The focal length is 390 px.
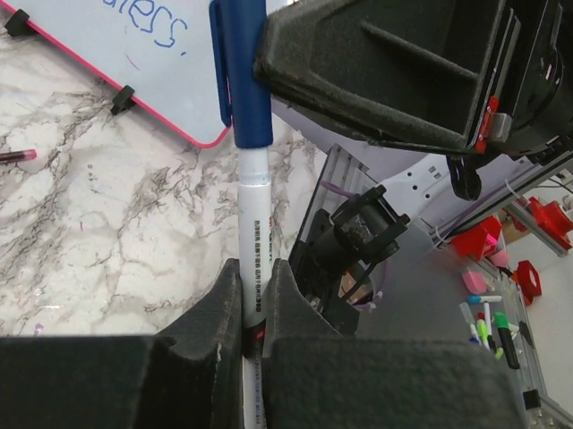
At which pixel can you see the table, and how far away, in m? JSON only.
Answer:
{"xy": [75, 232], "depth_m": 0.393}

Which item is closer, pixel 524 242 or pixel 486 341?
pixel 486 341

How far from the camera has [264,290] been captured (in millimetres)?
108

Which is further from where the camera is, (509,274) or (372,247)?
(509,274)

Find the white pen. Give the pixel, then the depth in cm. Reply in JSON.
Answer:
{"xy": [252, 214], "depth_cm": 11.3}

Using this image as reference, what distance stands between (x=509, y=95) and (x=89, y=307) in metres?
0.370

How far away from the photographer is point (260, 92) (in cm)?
10.3

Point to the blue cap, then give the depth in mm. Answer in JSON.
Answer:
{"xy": [241, 80], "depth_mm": 101}

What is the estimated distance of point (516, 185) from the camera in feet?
2.305

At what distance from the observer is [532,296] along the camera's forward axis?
266.0 cm

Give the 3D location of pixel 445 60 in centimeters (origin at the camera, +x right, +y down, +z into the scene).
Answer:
(5.1, -5.0, 12.6)

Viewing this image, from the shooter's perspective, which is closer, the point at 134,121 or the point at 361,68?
the point at 361,68

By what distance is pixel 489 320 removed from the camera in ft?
2.451

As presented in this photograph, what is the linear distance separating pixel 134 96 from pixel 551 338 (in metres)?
2.777

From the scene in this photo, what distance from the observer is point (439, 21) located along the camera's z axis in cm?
13.4

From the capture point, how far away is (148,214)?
0.458m

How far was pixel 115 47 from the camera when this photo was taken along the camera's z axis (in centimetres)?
50.5

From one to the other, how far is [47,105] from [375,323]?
0.525m

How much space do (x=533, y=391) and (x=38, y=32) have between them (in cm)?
95.6

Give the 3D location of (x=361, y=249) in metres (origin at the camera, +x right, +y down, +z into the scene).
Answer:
(0.094, 0.045, 0.493)
